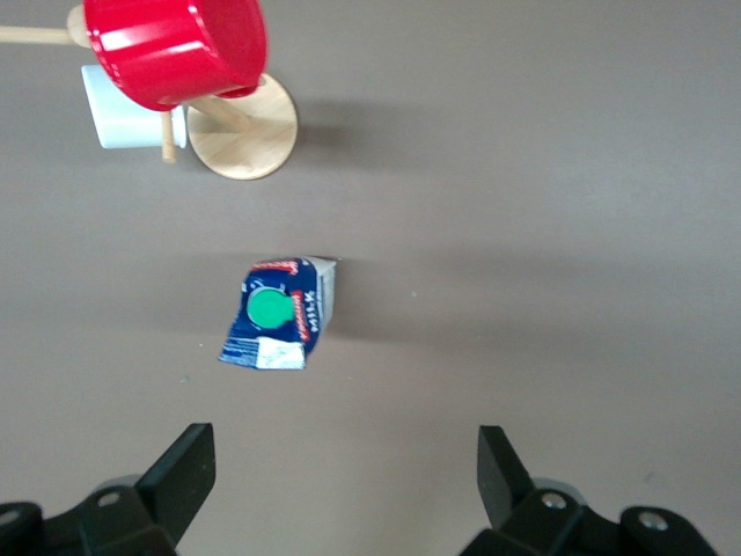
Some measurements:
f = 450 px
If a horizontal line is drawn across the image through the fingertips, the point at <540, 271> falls above it.
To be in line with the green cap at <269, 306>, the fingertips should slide 7.4 centimetres to the left.
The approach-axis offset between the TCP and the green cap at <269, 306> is 19.7 centimetres.
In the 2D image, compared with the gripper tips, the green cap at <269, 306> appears higher.
